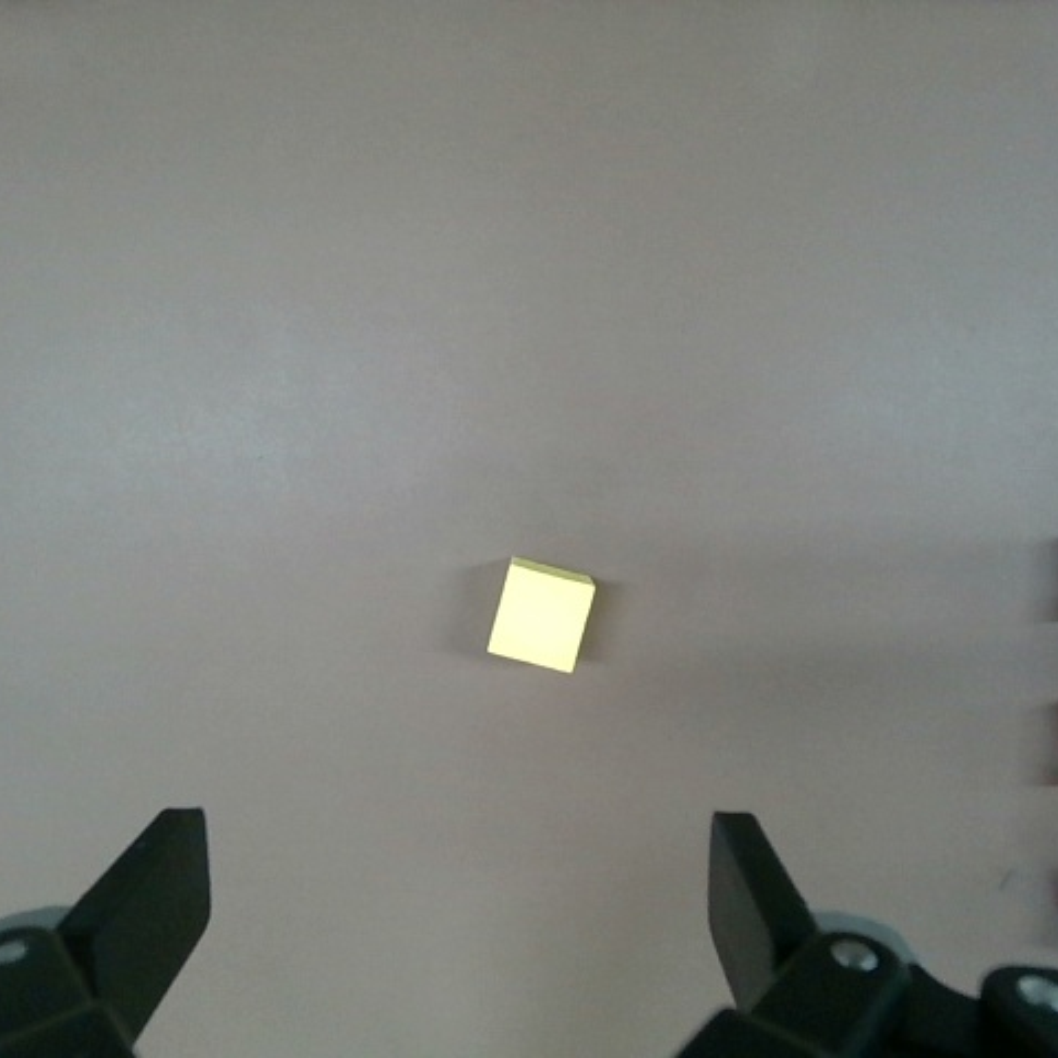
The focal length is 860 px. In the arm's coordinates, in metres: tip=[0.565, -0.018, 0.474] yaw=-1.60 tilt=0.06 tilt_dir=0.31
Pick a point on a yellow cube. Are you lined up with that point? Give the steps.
Yellow cube: pixel (541, 613)
Going straight down, the gripper lands at: (510, 610)
Error right in the picture ~ 0.021 m
Error up in the picture ~ -0.002 m
Picture right, in the arm's axes = (cos(yaw), sin(yaw)) = (cos(-1.60), sin(-1.60)) = (-0.029, -1.000)
Picture up, in the arm's axes = (-sin(yaw), cos(yaw)) = (1.000, -0.029)
Move = error right * picture right + error up * picture up = 0.021 * (-0.029, -1.000) + (-0.002) * (1.000, -0.029) = (-0.003, -0.021) m
New position = tip + move = (0.565, -0.018) + (-0.003, -0.021) = (0.562, -0.039) m
Length of the move = sqrt((-0.003)**2 + (-0.021)**2) = 0.021 m
Lined up (within 0.02 m)? 0.021 >= 0.02, so no
